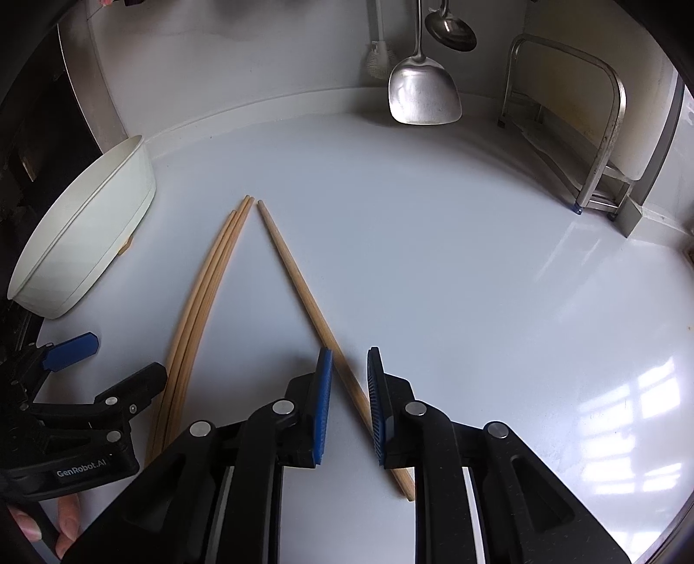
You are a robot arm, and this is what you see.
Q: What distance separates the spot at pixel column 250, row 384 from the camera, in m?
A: About 0.134 metres
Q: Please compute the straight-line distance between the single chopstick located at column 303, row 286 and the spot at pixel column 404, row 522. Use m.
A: About 0.145 metres
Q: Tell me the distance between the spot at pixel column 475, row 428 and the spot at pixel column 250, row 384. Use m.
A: About 0.114 metres
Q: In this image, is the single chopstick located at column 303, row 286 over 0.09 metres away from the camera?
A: Yes
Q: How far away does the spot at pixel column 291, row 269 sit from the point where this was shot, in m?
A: About 0.172 metres
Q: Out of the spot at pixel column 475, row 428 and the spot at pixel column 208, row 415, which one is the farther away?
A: The spot at pixel column 208, row 415
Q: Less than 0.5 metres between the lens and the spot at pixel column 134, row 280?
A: Yes
